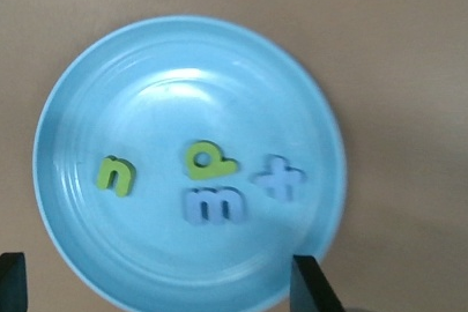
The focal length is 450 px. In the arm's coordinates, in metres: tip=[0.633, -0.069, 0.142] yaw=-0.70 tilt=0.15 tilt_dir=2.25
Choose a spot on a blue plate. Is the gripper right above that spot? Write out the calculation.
Blue plate: at (188, 151)
Going straight down, the gripper lands at: (200, 192)
Gap right in the image ≈ -0.007 m
Gap up in the image ≈ 0.027 m
Image right, in the arm's axes = (cos(yaw), sin(yaw)) = (cos(-0.70), sin(-0.70)) = (0.765, -0.644)
Image up, in the arm's axes = (-sin(yaw), cos(yaw)) = (0.644, 0.765)
Move = gap right × image right + gap up × image up = -0.007 × (0.765, -0.644) + 0.027 × (0.644, 0.765) = (0.012, 0.025) m
Target = tip + move = (0.633, -0.069) + (0.012, 0.025) = (0.645, -0.044) m
Distance to move = √(0.012² + 0.025²) = 0.028 m
Lined up (within 0.02 m)? 0.028 ≥ 0.02, so no
